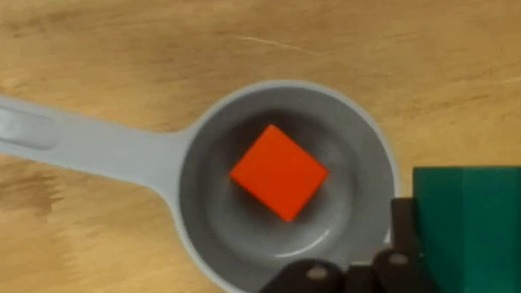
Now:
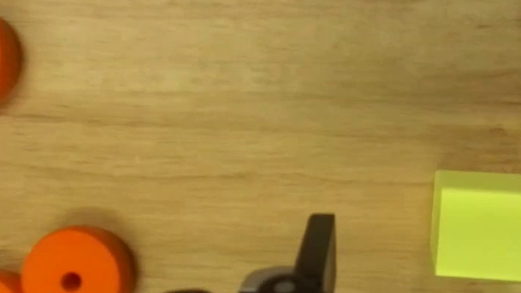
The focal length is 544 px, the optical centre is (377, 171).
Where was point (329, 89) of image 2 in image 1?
out of view
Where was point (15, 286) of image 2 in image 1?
out of view
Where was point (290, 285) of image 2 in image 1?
on the gripper
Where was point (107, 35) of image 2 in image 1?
out of view
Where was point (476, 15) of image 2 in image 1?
out of view
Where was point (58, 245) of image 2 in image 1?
out of view
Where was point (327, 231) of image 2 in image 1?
on the gripper
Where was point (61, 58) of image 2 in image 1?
out of view
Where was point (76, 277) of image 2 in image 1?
out of view
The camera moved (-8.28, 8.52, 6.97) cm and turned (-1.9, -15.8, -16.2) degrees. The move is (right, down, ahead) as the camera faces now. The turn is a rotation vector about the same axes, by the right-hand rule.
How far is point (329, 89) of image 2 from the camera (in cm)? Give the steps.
In image 1: out of view, so can't triangulate
Estimated depth ≈ 20.0 cm
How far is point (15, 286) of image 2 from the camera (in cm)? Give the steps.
In image 1: out of view, so can't triangulate
Estimated depth ≈ 19.6 cm
